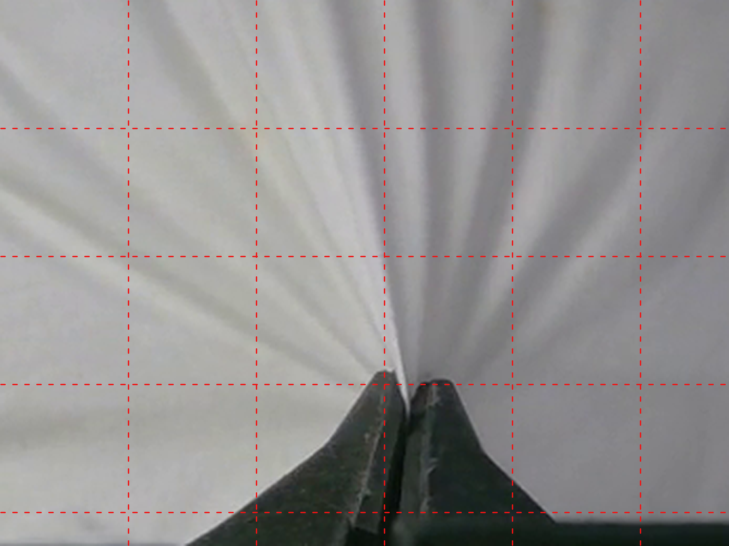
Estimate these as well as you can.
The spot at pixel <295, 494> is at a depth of 0.094 m.
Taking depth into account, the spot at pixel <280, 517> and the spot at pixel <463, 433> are 0.032 m apart.
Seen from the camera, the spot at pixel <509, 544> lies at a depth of 0.034 m.
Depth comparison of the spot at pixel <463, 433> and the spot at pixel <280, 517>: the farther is the spot at pixel <463, 433>.
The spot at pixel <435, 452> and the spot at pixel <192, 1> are 0.129 m apart.
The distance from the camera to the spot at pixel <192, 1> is 0.198 m.
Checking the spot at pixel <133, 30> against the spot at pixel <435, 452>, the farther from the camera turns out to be the spot at pixel <133, 30>.
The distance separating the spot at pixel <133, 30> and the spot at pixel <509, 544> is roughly 0.184 m.
